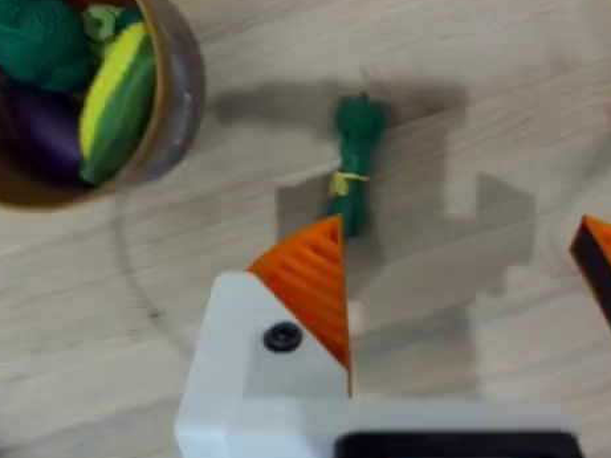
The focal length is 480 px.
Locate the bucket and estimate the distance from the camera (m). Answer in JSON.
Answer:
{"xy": [170, 89], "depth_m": 0.268}

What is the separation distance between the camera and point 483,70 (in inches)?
13.19

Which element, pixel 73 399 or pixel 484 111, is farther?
pixel 73 399

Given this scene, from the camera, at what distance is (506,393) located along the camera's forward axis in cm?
34.7

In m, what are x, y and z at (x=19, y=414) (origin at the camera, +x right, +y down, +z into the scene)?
(-0.208, 0.136, 0.370)

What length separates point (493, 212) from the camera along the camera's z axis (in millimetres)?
339

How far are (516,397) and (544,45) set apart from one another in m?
0.257

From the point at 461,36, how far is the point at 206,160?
202 mm

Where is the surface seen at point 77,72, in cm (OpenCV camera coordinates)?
(-13.2, -9.2, 29.5)

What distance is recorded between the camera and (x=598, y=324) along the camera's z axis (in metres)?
0.339

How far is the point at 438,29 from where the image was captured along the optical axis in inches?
13.23

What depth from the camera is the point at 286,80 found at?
34.5 centimetres

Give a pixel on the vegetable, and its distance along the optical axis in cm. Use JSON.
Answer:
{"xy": [355, 155], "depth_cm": 32.4}

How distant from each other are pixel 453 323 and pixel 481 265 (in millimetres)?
47

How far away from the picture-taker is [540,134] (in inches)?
13.16

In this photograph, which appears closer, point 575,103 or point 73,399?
point 575,103

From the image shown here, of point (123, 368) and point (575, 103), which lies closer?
point (575, 103)

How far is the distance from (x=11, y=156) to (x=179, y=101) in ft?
0.367

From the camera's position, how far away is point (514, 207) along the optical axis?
33.8cm
